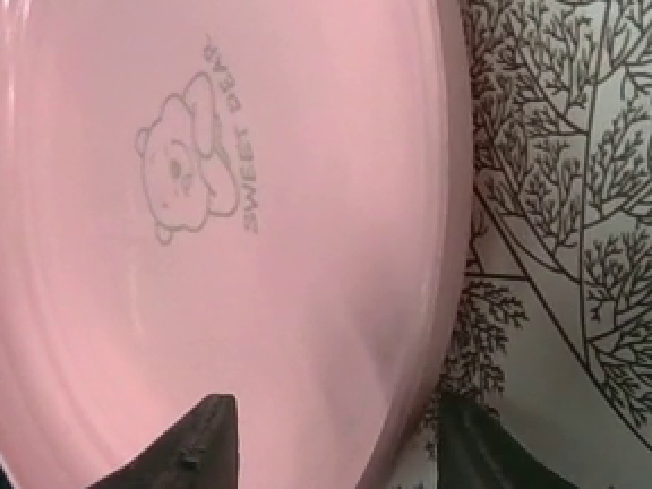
Query: ok so pixel <204, 254> and pixel <5, 10>, which one is further away from the camera in this shot
[A] pixel <204, 254>
[B] pixel <5, 10>
Result: [B]
Query: Tell me the distance from the viewpoint to pixel <528, 96>.
[A] 0.09 metres
[B] 0.15 metres
[C] 0.06 metres
Result: [B]
Query: What is the depth value of pixel <327, 302>?
[A] 0.05 metres
[B] 0.12 metres
[C] 0.18 metres
[D] 0.08 metres
Result: [C]
Query: So how far is pixel <254, 483> from pixel <204, 254>?
[A] 0.03 metres
[B] 0.02 metres
[C] 0.05 metres
Result: [C]
